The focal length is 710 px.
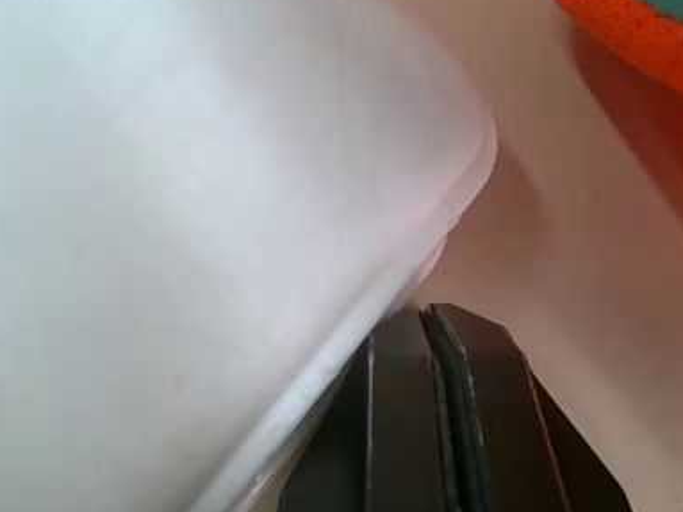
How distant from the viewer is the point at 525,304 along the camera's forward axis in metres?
0.10

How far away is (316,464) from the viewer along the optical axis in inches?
2.53

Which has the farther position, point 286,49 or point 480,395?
point 286,49

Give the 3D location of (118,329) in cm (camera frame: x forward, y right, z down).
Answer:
(7.7, -2.4, 0.8)

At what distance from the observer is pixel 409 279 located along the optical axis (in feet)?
0.28

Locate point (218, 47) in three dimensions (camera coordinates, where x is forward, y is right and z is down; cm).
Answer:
(9.8, -1.7, -2.8)

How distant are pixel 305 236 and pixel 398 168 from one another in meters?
0.02

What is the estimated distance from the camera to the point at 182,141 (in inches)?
3.52

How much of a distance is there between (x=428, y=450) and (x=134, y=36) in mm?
67

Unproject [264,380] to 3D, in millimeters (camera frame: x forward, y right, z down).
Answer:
(75, -8, 13)

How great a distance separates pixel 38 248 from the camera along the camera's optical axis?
0.265 feet

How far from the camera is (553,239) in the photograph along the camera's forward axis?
108mm

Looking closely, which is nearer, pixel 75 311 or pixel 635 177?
pixel 75 311

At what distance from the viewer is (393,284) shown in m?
0.08

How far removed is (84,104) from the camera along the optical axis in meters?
0.09

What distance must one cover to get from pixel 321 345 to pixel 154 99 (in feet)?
0.13

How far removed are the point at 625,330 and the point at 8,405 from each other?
0.268 ft

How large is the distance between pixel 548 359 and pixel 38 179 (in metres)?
0.07

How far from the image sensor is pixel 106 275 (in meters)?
0.08

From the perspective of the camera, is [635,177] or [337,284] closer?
[337,284]

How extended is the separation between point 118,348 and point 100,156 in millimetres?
25
